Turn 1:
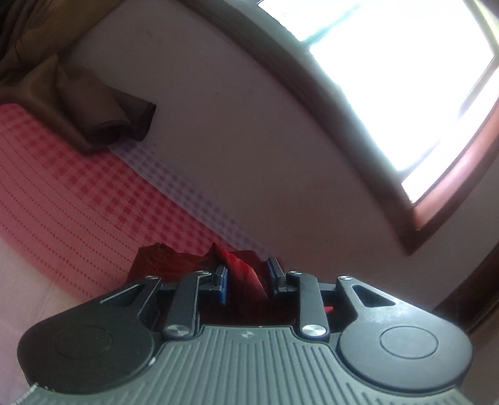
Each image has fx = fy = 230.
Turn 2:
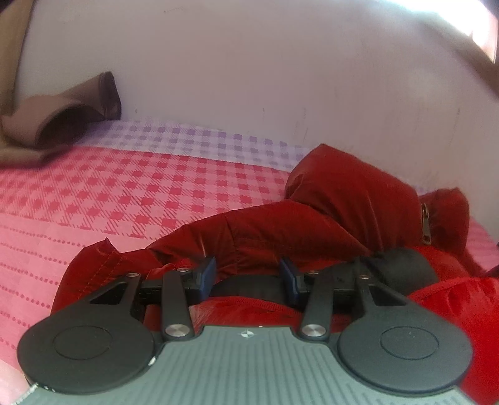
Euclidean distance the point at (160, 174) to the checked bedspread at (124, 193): 59 millimeters.
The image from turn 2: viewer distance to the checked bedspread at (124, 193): 236 millimeters.
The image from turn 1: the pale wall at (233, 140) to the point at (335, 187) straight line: 270 millimeters.
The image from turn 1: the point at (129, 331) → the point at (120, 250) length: 268 millimeters.
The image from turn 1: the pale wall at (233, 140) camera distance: 505 millimeters.
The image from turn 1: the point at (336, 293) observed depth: 86 millimeters.
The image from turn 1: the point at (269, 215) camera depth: 583 millimeters.
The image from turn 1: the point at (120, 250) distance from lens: 283 millimeters.
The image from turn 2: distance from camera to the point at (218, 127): 401 millimeters.
